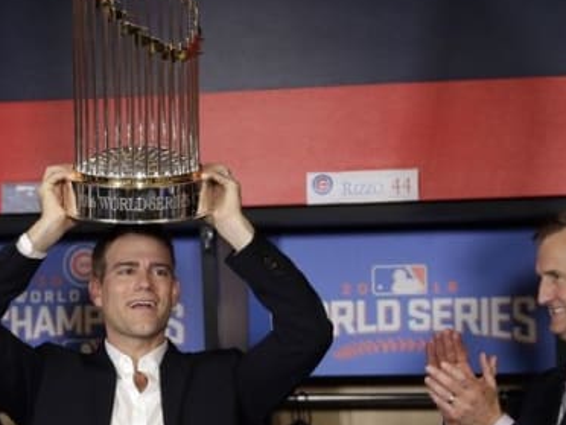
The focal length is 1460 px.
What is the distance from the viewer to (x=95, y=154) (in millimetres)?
2771

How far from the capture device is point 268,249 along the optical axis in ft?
9.49

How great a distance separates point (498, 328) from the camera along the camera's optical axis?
3.68 meters

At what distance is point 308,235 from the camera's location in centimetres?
369

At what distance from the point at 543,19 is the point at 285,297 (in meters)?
1.08

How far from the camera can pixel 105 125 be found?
2.81m

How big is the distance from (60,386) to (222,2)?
43.5 inches

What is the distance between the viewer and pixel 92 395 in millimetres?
2955

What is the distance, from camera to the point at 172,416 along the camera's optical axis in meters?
2.92

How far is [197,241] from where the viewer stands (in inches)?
146

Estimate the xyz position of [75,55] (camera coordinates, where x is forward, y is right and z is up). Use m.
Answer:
(2.82, -0.40, 0.30)

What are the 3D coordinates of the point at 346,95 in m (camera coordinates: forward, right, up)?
(3.55, 0.15, 0.28)

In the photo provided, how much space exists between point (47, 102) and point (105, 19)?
822 millimetres

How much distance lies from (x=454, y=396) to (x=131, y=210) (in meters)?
0.77

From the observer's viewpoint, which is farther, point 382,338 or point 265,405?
point 382,338

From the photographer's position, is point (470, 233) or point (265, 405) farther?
point (470, 233)

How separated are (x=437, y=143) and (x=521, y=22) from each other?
35 centimetres

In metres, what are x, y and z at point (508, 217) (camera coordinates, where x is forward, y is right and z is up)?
(3.48, 0.53, -0.01)

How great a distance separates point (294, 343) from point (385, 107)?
837mm

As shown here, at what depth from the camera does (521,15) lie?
3.52 meters
